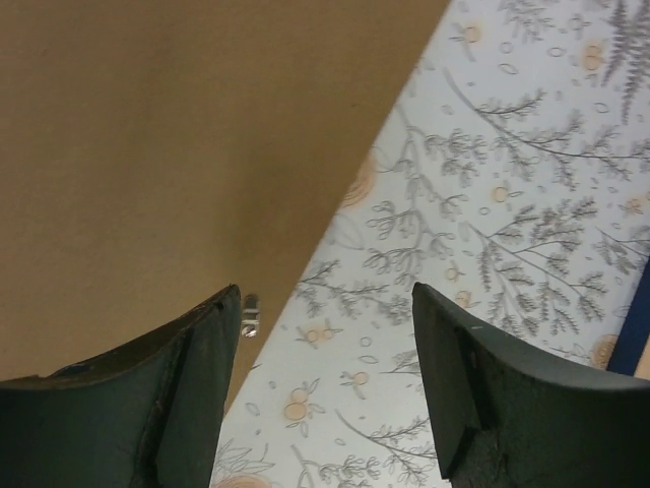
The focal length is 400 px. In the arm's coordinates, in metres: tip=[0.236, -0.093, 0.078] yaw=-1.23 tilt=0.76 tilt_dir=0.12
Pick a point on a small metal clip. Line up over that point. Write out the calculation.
Small metal clip: pixel (251, 302)
Spot straight below the gripper: (301, 266)
Offset right in the picture ≈ -0.028 m
Offset up in the picture ≈ -0.019 m
Picture right, in the arm's axes = (cos(yaw), sin(yaw)) = (cos(-1.23), sin(-1.23)) = (0.334, -0.942)
Picture up, in the arm's axes = (-sin(yaw), cos(yaw)) = (0.942, 0.334)
Move = offset right × picture right + offset up × picture up = -0.028 × (0.334, -0.942) + (-0.019) × (0.942, 0.334) = (-0.027, 0.020) m
Target = tip + move = (0.236, -0.093) + (-0.027, 0.020) = (0.209, -0.073) m
Distance to move = √((-0.027)² + 0.020²) = 0.034 m
Lined up before moving (within 0.02 m)? 0.034 ≥ 0.02, so no
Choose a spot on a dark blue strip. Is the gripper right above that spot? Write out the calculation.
Dark blue strip: pixel (633, 338)
Spot straight below the gripper: (301, 266)
Offset right in the picture ≈ 0.225 m
Offset up in the picture ≈ -0.057 m
Picture right, in the arm's axes = (cos(yaw), sin(yaw)) = (cos(-1.23), sin(-1.23)) = (0.334, -0.942)
Picture up, in the arm's axes = (-sin(yaw), cos(yaw)) = (0.942, 0.334)
Move = offset right × picture right + offset up × picture up = 0.225 × (0.334, -0.942) + (-0.057) × (0.942, 0.334) = (0.021, -0.231) m
Target = tip + move = (0.236, -0.093) + (0.021, -0.231) = (0.257, -0.324) m
Distance to move = √(0.021² + (-0.231)²) = 0.232 m
Lined up (within 0.02 m)? 0.232 ≥ 0.02, so no
